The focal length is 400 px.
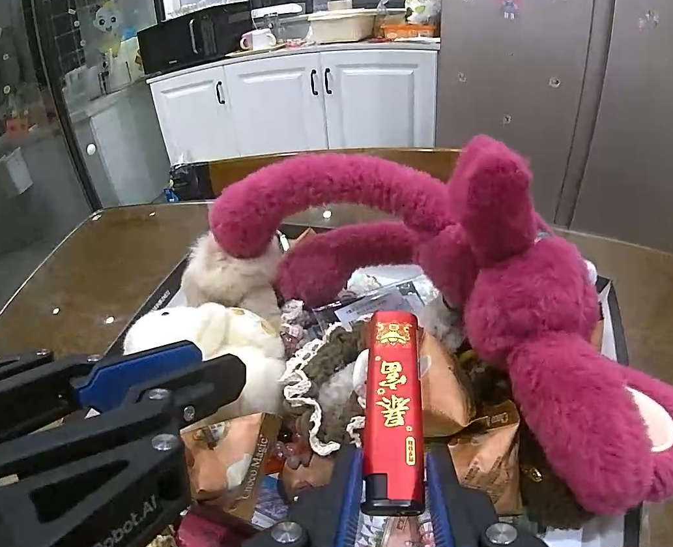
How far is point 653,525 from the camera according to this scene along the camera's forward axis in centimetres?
13.4

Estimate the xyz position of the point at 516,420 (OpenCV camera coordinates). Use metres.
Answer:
(0.073, 0.058, 0.142)

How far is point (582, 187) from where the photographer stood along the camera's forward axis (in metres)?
1.010

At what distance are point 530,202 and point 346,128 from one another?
156.4 cm

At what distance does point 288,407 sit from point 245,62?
5.537ft

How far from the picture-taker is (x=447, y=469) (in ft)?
0.315

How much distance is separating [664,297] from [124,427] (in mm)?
390

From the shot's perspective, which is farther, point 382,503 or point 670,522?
point 670,522

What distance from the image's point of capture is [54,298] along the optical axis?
0.375 m

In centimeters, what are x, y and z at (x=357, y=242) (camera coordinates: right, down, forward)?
(1.2, -1.8, 23.1)

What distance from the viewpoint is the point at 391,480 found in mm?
107

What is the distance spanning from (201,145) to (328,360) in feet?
6.162

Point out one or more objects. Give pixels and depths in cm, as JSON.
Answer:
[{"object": "red lighter", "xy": [393, 400], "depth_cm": 12.7}]

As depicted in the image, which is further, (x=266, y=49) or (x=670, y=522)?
(x=266, y=49)

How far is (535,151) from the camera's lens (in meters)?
1.008

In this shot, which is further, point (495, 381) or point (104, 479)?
point (495, 381)

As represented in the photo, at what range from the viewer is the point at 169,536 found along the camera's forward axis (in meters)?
0.158

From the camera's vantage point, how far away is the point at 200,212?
1.478 ft
